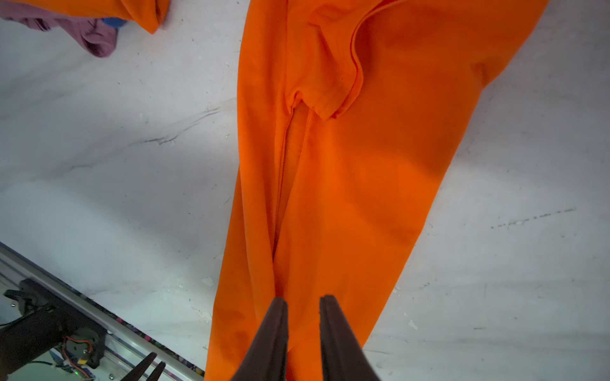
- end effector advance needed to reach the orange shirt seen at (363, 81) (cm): 12.2
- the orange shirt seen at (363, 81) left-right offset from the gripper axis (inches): 1.8 to the right
